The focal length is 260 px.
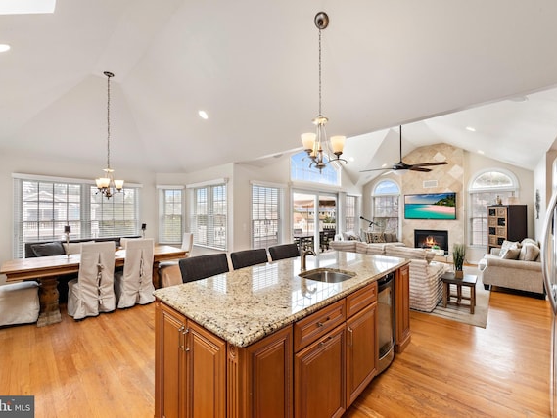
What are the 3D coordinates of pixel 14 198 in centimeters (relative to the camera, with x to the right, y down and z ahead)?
(-484, -19, 472)

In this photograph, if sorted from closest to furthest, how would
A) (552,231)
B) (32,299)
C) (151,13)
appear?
(552,231) → (151,13) → (32,299)

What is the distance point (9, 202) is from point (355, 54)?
6209 millimetres

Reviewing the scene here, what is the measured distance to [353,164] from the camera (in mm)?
8221

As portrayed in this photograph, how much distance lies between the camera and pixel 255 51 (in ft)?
9.78

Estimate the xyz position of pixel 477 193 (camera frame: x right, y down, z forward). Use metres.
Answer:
(5.84, -0.45, 7.48)

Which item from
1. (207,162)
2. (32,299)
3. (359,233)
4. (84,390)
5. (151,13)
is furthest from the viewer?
(359,233)

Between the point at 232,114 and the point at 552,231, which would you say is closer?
the point at 552,231

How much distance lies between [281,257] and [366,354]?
146 centimetres

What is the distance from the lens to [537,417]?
72.8 inches

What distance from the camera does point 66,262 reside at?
11.9ft

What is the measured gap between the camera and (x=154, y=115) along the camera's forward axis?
4.91 m

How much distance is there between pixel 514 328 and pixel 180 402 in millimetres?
3990

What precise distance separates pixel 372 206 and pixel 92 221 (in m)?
8.59

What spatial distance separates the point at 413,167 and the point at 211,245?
4.83 m

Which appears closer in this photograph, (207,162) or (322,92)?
(322,92)

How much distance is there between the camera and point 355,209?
9483 millimetres

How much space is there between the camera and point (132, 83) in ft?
14.0

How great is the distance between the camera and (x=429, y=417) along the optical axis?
1859mm

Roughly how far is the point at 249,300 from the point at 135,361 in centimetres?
187

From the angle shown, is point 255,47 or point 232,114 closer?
point 255,47

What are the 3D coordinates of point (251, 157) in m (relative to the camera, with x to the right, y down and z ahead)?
(-0.54, -1.02, 5.07)

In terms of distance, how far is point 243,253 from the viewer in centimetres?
277
